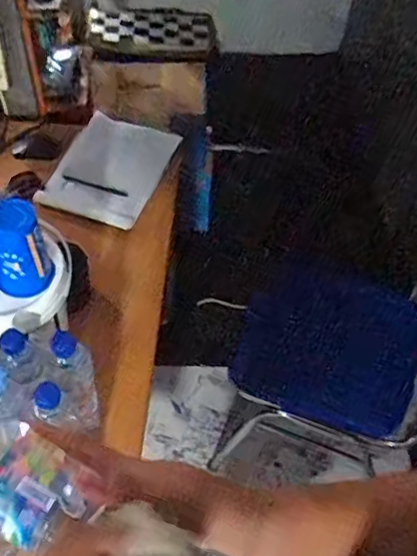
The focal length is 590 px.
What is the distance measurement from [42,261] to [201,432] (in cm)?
117.0

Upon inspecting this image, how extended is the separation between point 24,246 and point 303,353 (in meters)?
0.89

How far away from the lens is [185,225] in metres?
2.33

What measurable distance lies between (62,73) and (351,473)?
1.38 meters

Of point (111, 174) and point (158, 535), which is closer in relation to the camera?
point (158, 535)

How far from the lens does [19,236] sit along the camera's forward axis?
0.79m

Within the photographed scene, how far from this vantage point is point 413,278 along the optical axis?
1.41 m

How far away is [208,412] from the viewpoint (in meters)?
1.89

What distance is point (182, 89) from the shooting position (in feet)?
7.37

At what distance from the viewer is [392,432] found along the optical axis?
1.43 meters

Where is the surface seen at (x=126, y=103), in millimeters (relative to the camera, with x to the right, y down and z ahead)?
(-274, -555, 1994)

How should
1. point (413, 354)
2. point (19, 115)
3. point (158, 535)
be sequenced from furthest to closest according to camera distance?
point (19, 115) > point (413, 354) > point (158, 535)

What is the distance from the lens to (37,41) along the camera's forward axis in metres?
1.49

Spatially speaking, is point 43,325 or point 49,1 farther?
point 49,1

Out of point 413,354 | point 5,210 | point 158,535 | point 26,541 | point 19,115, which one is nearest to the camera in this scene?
point 158,535

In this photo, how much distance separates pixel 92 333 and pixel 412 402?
0.76m

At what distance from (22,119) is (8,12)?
0.24 meters

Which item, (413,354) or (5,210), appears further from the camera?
(413,354)

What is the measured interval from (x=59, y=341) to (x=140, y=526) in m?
0.50

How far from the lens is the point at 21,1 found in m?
1.43

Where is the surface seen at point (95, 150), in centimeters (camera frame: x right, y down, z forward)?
(-27.3, -29.9, 144.0)

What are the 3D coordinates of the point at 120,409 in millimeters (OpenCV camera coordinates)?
(-163, 244, 1066)

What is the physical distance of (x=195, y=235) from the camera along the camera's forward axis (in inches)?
92.65
